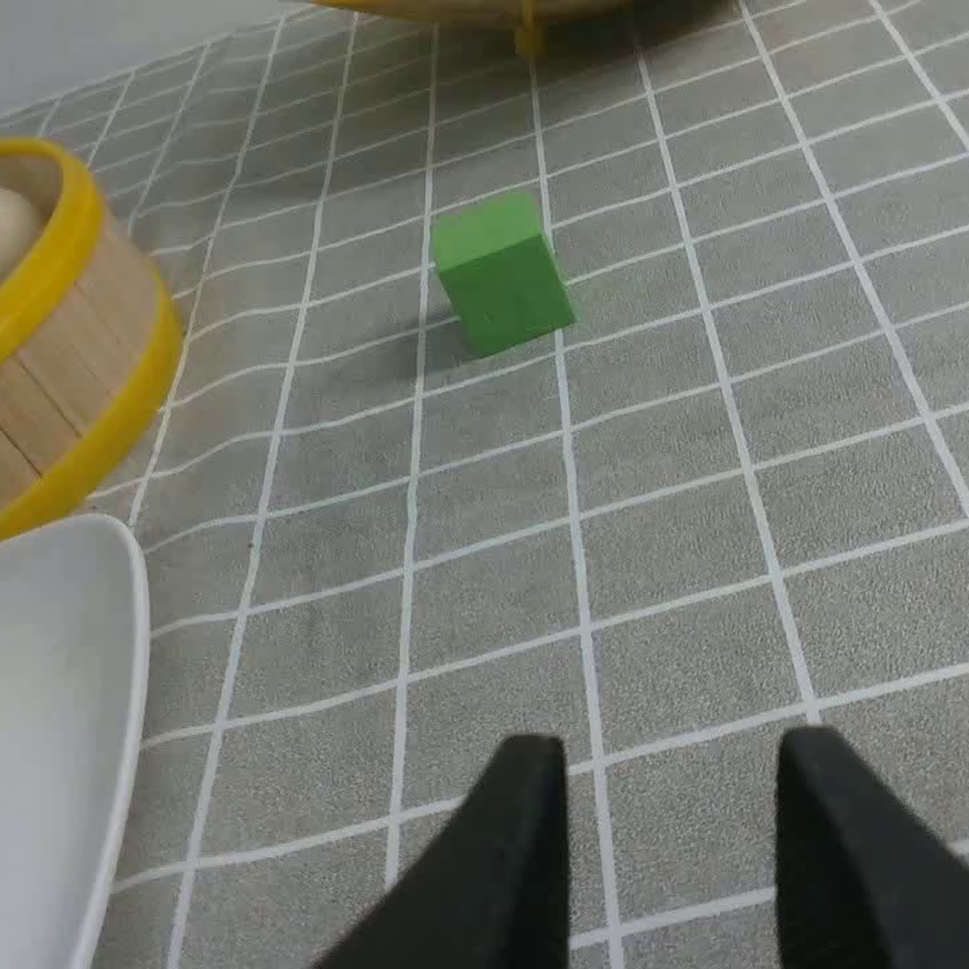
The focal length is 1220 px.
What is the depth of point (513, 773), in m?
0.105
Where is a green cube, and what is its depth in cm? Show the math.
Pixel: (498, 271)
Edges: (474, 205), (524, 341)
Size in the image = √((524 - 474)² + (341 - 205)²) = 145 px
Actual size ≈ 4.7 cm
Depth = focal length · actual size / size in the image = 1220 · 4.7 / 145 = 39.5 cm
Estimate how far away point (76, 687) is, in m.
0.330
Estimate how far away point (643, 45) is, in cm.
52.6
